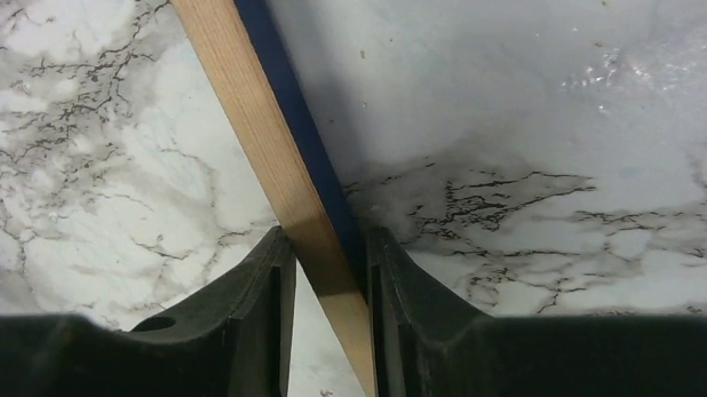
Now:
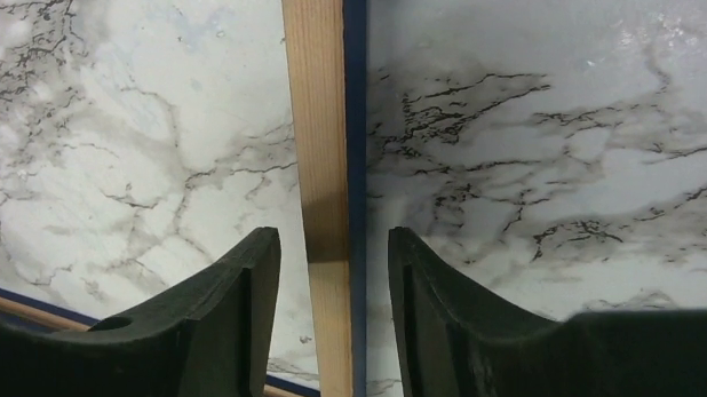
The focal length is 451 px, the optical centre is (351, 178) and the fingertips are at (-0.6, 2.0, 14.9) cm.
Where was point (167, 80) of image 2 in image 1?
[209, 146]
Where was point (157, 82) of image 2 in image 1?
[199, 147]
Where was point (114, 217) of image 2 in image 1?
[142, 264]
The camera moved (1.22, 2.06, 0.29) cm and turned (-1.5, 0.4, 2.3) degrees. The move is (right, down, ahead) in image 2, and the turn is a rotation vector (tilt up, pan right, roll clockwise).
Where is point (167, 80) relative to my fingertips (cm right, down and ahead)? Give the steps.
Same point in image 1: (209, 146)
Lens distortion: small
Corrected for the turn = (209, 146) rotated by (1.5, -0.4, -2.3) degrees = (204, 140)
Parallax in y = 140 − 80 = 60 px
Pixels from centre = 140 − 178 = -38 px
Depth = (focal length × move down − pixels from centre × move ahead) / parallax = (451 × 2.06 − (-38) × 0.29) / 60 = (929.06 − (-11.02)) / 60 = 940.08 / 60 = 15.7 cm
Right of the camera = (x − centre x) × depth / focal length = (167 − 351) × 15.7 / 451 = -6.4 cm
Down from the camera = (y − centre y) × depth / focal length = (80 − 178) × 15.7 / 451 = -3.4 cm
From the fingertips = (right, down, depth) − fingertips = (-6.4, -3.4, 15.7) − (-0.6, 2.0, 14.9) = (-5.8, -5.4, 0.8) cm
Would the fingertips close on that exact spot? no
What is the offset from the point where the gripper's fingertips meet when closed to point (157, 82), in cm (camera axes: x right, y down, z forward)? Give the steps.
Same point in image 1: (199, 147)
Lens distortion: small
Corrected for the turn = (199, 147) rotated by (1.5, -0.4, -2.3) degrees = (194, 141)
Parallax in y = 141 − 82 = 59 px
Pixels from centre = 141 − 178 = -37 px
Depth = (focal length × move down − pixels from centre × move ahead) / parallax = (451 × 2.06 − (-37) × 0.29) / 59 = (929.06 − (-10.73)) / 59 = 939.79 / 59 = 15.9 cm
Right of the camera = (x − centre x) × depth / focal length = (157 − 351) × 15.9 / 451 = -6.8 cm
Down from the camera = (y − centre y) × depth / focal length = (82 − 178) × 15.9 / 451 = -3.4 cm
From the fingertips = (right, down, depth) − fingertips = (-6.8, -3.4, 15.9) − (-0.6, 2.0, 14.9) = (-6.2, -5.4, 1.0) cm
Would the fingertips close on that exact spot? no
